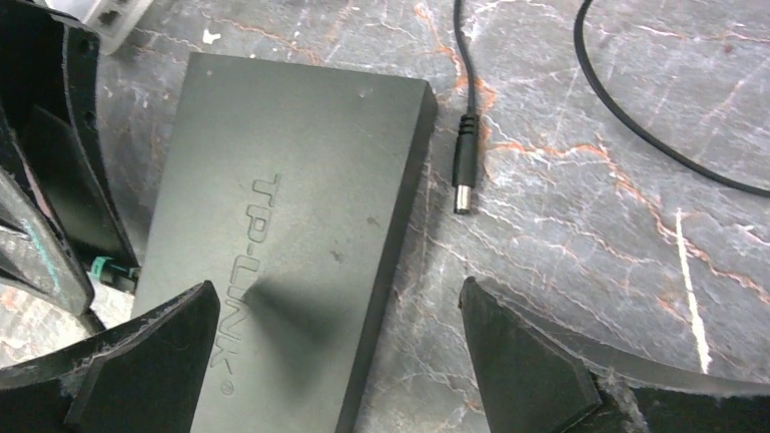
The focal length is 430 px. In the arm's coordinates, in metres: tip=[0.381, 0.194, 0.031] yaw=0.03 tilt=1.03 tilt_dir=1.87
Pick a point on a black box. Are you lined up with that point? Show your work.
Black box: pixel (299, 147)
Going straight down, the gripper lands at: (339, 290)
Error right in the image ≈ -0.014 m
Error up in the image ≈ 0.052 m
Image right, in the arm's axes = (cos(yaw), sin(yaw)) = (cos(0.03), sin(0.03)) = (1.000, 0.030)
Image up, in the arm's axes = (-sin(yaw), cos(yaw)) = (-0.030, 1.000)
Move = error right × image right + error up × image up = -0.014 × (1.000, 0.030) + 0.052 × (-0.030, 1.000) = (-0.016, 0.052) m
Target = tip + move = (0.381, 0.194) + (-0.016, 0.052) = (0.365, 0.246) m
Distance to move = √((-0.016)² + 0.052²) = 0.054 m
Lined up (within 0.02 m)? 0.054 ≥ 0.02, so no
